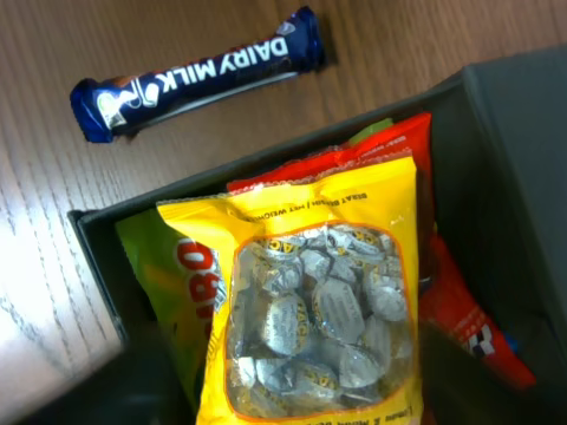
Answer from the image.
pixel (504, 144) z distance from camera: 17.5 centimeters
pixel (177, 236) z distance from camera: 20.8 centimeters
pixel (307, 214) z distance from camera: 15.4 centimeters
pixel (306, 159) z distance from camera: 17.6 centimeters
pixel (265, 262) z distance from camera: 14.8 centimeters
